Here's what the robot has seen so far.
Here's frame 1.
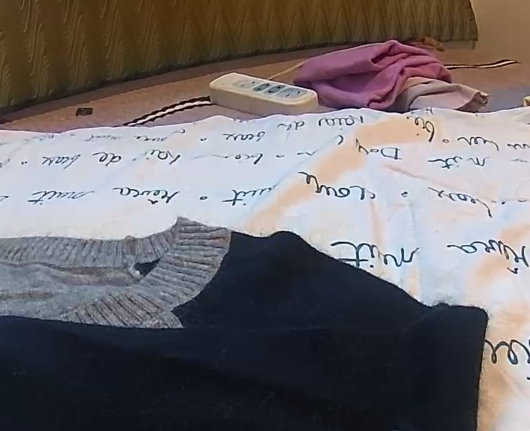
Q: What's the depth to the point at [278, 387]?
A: 5.2 in
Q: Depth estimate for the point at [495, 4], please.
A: 63.2 in
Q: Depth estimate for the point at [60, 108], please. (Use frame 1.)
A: 34.3 in
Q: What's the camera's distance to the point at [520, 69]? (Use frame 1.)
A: 45.8 in
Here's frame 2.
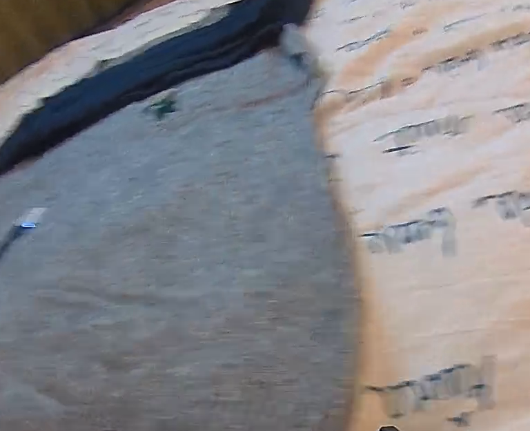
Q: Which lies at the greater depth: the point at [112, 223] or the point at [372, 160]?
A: the point at [112, 223]
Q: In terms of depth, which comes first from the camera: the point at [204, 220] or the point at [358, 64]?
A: the point at [204, 220]
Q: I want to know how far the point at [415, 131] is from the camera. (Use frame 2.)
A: 9.5 in
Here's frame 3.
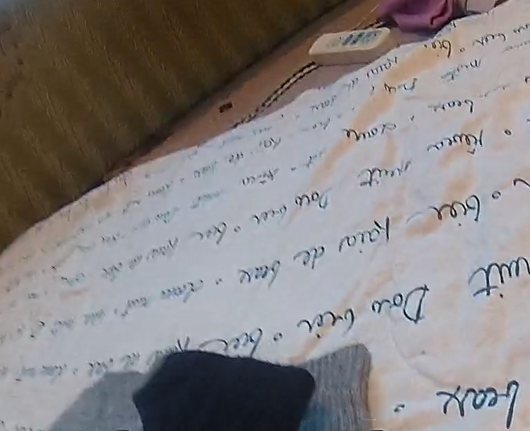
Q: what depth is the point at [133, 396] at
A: 10.7 in
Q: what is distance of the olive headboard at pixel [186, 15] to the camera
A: 42.2 in
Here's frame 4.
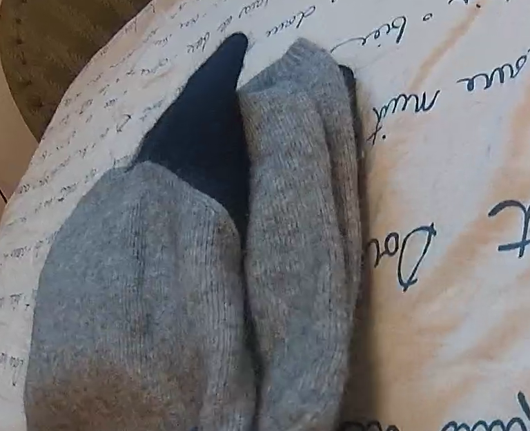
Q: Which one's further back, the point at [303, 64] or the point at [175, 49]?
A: the point at [175, 49]
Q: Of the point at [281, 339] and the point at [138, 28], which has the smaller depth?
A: the point at [281, 339]
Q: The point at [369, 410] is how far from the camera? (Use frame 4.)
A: 5.4 in
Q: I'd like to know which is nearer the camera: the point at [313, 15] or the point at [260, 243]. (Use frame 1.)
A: the point at [260, 243]
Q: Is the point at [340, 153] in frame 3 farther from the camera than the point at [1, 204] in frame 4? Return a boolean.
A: false
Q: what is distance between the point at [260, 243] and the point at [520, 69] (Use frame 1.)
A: 47.5 in
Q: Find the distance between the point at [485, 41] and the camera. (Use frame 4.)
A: 7.4 in
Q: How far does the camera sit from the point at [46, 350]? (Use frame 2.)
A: 8.9 in
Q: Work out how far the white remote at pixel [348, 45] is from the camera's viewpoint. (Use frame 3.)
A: 30.2 in
